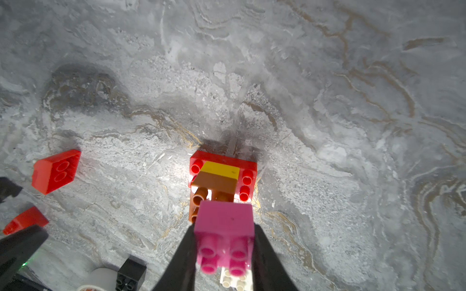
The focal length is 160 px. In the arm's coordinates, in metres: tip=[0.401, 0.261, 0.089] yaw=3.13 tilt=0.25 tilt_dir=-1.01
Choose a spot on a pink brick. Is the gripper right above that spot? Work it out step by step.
Pink brick: at (224, 219)
Going straight down, the gripper lands at: (227, 235)
Error right in the picture ≈ -0.001 m
Error up in the picture ≈ 0.012 m
Picture right, in the arm's axes = (cos(yaw), sin(yaw)) = (cos(3.13), sin(3.13)) = (-1.000, 0.012)
Picture up, in the arm's axes = (-sin(yaw), cos(yaw)) = (-0.012, -1.000)
Move = error right × picture right + error up × picture up = -0.001 × (-1.000, 0.012) + 0.012 × (-0.012, -1.000) = (0.001, -0.012) m
Target = tip + move = (0.401, 0.261) + (0.001, -0.012) = (0.402, 0.249) m
Distance to move = √(0.001² + (-0.012)²) = 0.012 m
Lined up (within 0.02 m)? 0.012 < 0.02, so yes
